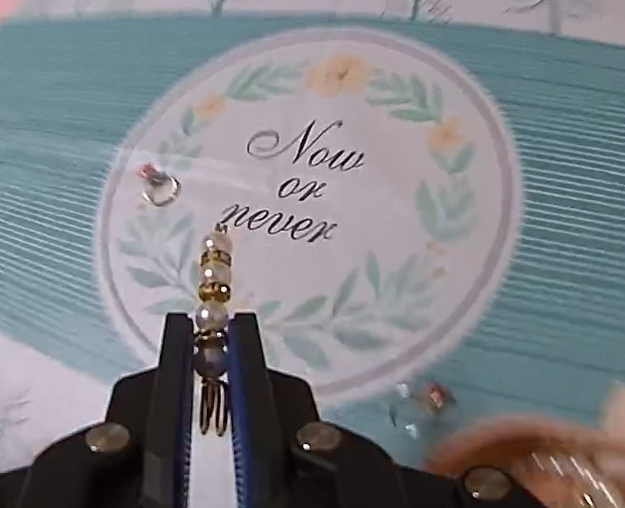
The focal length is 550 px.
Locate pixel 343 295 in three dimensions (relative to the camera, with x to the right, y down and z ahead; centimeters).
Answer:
(1.3, 1.7, 22.3)

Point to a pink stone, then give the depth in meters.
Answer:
[159,185], 0.268 meters

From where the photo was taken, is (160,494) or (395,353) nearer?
(160,494)

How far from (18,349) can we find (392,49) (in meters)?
0.25

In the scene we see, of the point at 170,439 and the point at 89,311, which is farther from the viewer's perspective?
the point at 89,311

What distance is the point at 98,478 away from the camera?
7.1cm

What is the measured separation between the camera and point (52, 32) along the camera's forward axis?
1.187 ft

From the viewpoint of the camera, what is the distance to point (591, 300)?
0.20m

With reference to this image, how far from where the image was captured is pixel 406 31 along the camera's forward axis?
0.28 metres

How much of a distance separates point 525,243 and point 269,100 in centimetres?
14.9

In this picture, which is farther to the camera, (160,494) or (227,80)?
(227,80)

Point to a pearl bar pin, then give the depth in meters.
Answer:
(213, 296), 0.132 meters

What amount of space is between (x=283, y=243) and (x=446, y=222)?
7.1cm

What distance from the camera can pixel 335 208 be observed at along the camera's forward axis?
24.2 centimetres

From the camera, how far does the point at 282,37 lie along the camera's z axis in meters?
0.30

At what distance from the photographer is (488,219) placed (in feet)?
0.74

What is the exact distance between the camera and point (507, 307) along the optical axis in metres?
0.21

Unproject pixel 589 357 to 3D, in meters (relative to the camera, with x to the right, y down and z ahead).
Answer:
(0.107, 0.042, 0.190)

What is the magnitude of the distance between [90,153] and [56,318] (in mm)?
102
